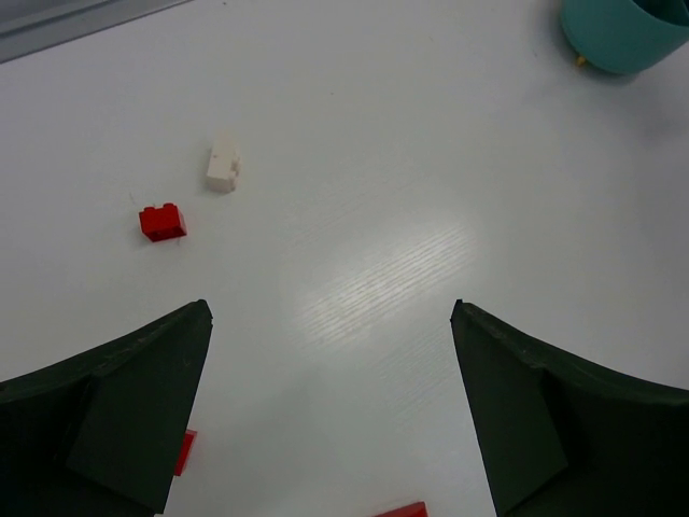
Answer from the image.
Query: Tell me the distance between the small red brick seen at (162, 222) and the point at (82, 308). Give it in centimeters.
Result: Roughly 10.1 cm
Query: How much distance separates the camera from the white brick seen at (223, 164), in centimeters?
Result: Roughly 37.8 cm
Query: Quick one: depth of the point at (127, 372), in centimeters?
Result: Roughly 9.4 cm
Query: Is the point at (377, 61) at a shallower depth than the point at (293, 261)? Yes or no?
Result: No
